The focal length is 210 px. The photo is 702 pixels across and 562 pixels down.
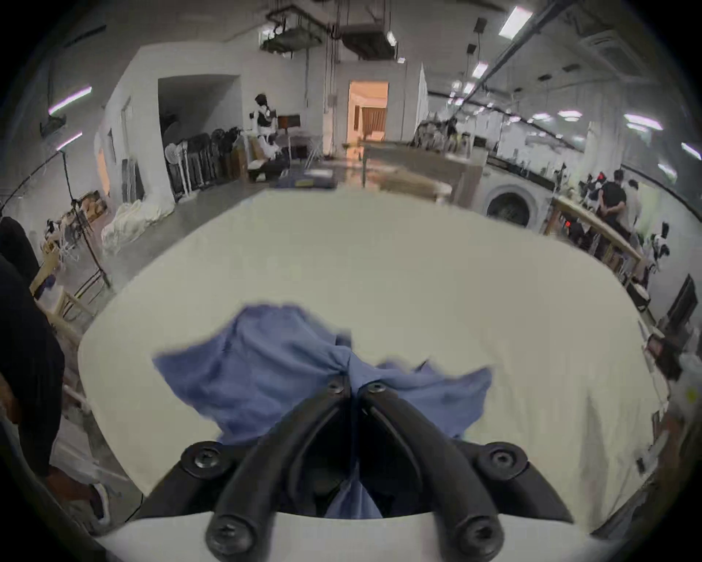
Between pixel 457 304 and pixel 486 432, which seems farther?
pixel 457 304

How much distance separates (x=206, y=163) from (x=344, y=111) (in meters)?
4.10

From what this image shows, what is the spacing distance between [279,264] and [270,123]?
3634 mm

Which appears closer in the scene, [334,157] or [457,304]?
[457,304]

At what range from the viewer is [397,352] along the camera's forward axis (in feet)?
0.95

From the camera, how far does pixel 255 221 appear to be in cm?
56.7

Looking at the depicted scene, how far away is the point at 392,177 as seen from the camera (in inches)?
66.72

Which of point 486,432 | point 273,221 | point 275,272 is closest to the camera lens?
point 486,432

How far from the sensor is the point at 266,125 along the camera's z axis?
2.63 m

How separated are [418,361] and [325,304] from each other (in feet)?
0.58

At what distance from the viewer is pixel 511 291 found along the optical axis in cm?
41.4

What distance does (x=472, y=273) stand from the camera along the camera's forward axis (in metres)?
0.45

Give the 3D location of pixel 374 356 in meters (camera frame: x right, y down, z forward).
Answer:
(0.033, 0.106, 0.283)

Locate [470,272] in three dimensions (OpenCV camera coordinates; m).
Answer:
(0.293, -0.023, 0.458)

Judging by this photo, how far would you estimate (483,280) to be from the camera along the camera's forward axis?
0.44 metres

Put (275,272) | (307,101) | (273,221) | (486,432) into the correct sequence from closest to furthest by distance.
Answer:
(486,432)
(275,272)
(273,221)
(307,101)

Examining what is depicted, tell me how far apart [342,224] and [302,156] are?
17.137ft

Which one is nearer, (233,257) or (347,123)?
(233,257)

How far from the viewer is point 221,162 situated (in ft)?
11.14

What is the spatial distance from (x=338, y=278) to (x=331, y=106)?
647.1cm

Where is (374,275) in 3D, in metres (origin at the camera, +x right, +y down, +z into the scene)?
(0.047, -0.012, 0.417)

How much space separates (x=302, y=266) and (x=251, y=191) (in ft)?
10.41

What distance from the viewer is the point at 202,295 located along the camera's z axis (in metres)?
0.34
